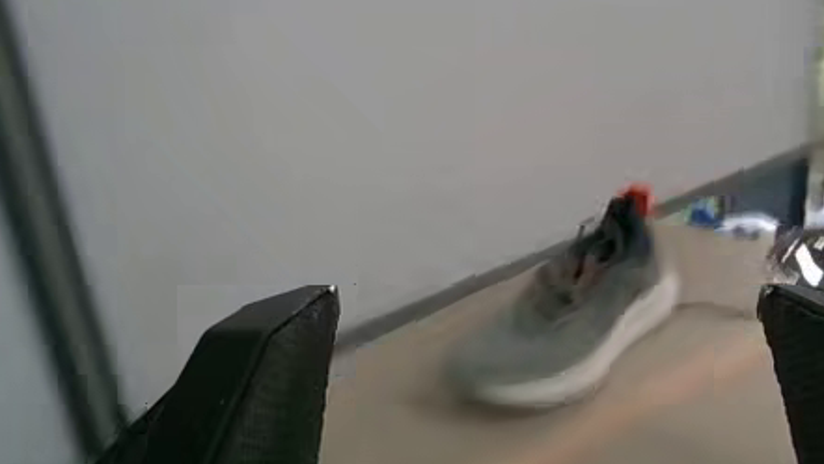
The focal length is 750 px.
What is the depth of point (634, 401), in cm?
57.2
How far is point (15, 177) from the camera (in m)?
0.674
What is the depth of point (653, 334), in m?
0.668
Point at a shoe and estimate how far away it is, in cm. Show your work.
Location: (565, 317)
Opposite edges: (537, 272), (617, 358)
Span in pixels = sqrt((617 - 537)**2 + (358 - 272)**2) = 117 px
Real span ~ 9.9 cm
Distance from the camera = focal length * real span / span in pixels = 750 * 9.9 / 117 = 63.5 cm
